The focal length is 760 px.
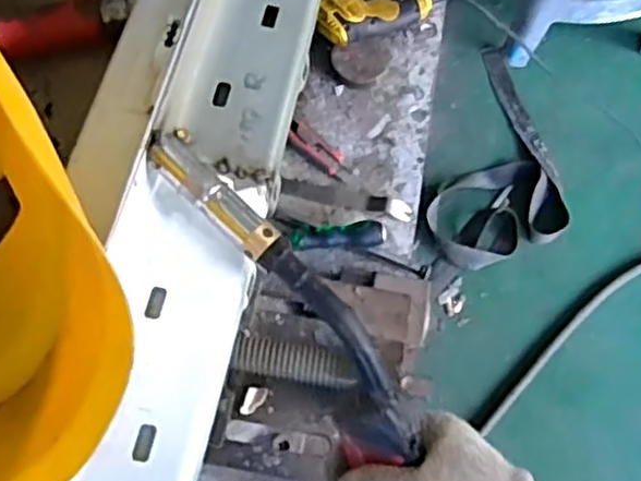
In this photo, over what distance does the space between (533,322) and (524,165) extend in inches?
12.69

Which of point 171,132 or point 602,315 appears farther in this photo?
point 602,315

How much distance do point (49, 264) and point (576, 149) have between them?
54.94 inches

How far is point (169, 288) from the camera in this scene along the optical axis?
18.86 inches

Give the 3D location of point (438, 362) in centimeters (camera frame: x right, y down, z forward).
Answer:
(21.7, 21.8, 141.2)

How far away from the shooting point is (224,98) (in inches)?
20.77

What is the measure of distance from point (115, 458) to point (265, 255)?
139 millimetres

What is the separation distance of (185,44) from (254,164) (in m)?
0.095

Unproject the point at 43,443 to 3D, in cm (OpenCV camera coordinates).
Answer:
(-13.7, 9.8, 39.5)

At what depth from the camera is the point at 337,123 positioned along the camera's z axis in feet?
3.385

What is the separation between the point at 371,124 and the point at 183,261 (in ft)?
1.947

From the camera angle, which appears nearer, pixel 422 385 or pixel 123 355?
pixel 123 355

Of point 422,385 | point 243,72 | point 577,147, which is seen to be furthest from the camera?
point 577,147

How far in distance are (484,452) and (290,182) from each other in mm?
563

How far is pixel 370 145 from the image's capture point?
1018 mm

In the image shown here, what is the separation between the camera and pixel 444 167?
161.3 cm

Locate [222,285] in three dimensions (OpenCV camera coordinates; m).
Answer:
(-0.061, 0.027, 0.486)

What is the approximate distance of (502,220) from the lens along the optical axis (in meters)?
1.532

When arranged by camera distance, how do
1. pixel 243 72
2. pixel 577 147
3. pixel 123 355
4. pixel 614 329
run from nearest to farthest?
pixel 123 355, pixel 243 72, pixel 614 329, pixel 577 147

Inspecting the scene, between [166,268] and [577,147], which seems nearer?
[166,268]

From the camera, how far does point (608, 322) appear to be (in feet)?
4.807

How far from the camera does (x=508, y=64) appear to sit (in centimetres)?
166.1

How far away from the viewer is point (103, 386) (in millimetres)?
376
